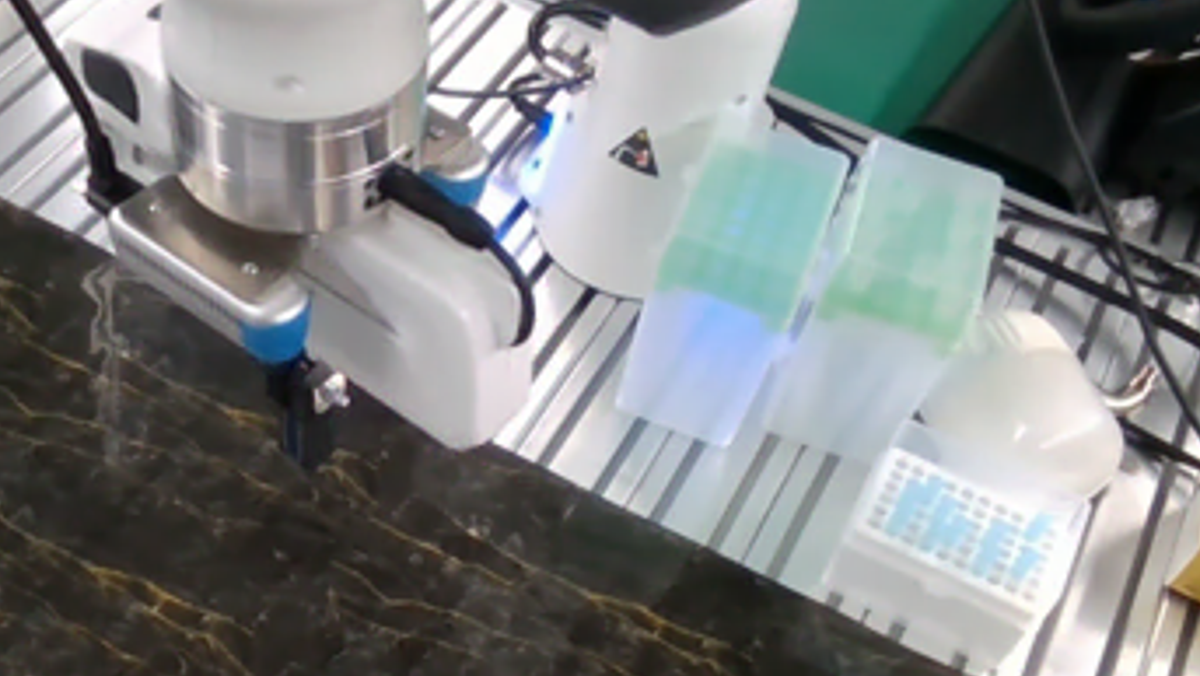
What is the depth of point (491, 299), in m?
0.521
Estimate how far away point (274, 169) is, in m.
0.503
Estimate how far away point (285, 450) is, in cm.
67.7
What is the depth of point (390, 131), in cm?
50.7
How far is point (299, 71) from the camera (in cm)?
47.6
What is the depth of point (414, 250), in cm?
53.2
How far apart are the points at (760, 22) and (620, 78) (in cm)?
9.8
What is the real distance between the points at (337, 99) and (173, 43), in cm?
5.6
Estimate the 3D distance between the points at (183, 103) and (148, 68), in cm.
2.6
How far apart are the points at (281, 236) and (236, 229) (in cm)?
1.7
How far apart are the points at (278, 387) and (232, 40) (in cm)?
19.7
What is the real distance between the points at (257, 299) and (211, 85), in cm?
12.2
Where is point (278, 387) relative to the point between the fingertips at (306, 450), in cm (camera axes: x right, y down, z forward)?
-0.9, -2.5, -3.7
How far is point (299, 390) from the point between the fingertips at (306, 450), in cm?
5.2
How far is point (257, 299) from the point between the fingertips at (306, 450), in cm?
10.3
